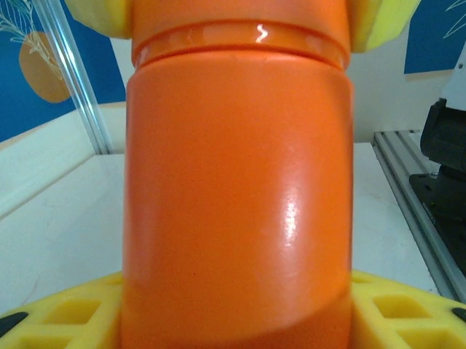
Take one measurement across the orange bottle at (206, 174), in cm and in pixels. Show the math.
Physical size ≈ 4.9 cm
Endpoints: (126, 174), (351, 174)
Apparent size = 351 - 126 = 225 px
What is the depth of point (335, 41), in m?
0.059
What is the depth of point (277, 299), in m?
0.053
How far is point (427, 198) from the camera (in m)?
0.400
